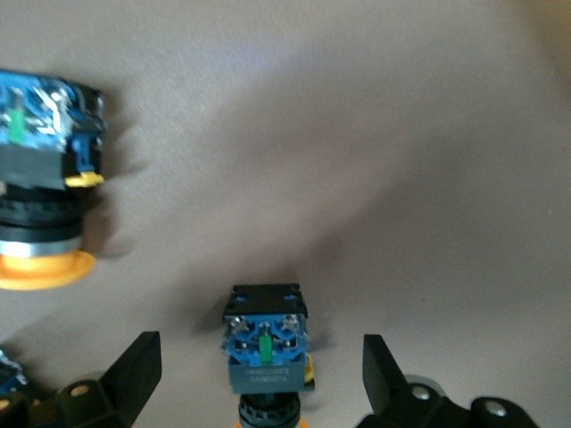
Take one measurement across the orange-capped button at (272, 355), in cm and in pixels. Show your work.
Actual size ≈ 3.3 cm
Opposite edges: (229, 359), (307, 353)
Apparent size = √((307 - 229)² + (359 - 353)²) = 78 px
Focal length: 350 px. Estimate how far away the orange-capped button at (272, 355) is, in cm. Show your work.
Distance from the camera = focal length · actual size / apparent size = 350 · 3.3 / 78 = 14.8 cm
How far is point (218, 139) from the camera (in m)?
0.149
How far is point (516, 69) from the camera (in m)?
0.145
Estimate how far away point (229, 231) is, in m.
0.160
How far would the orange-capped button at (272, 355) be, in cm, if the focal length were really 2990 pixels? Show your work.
Distance from the camera = focal length · actual size / apparent size = 2990 · 3.3 / 78 = 126.5 cm
